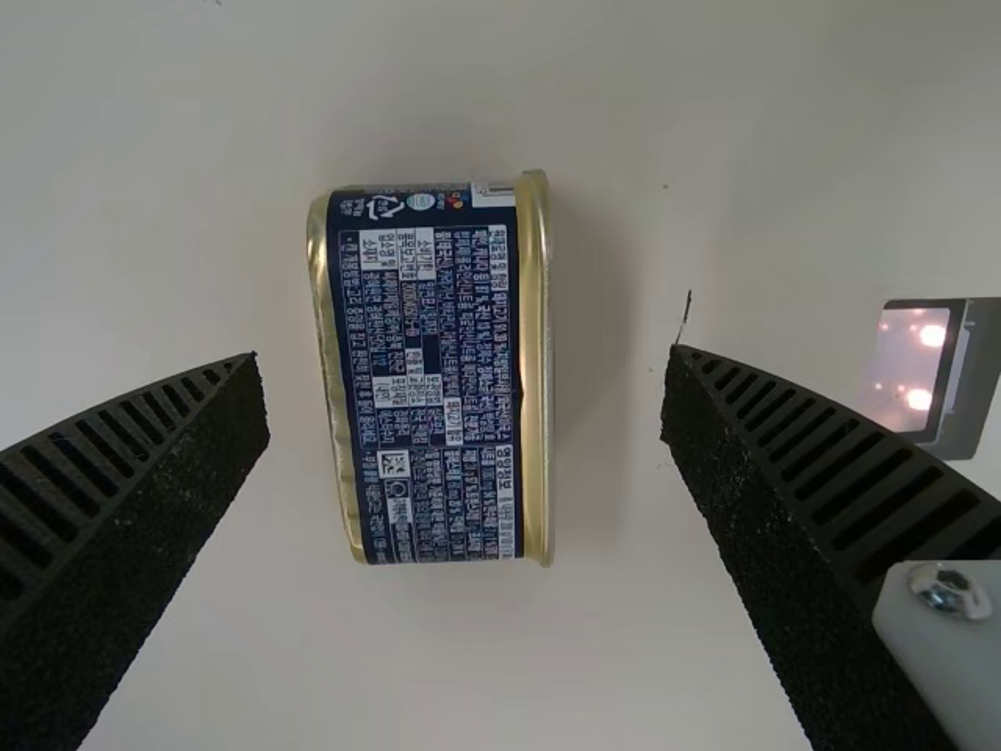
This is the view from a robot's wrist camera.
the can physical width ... 0.050m.
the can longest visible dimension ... 0.090m.
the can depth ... 0.128m.
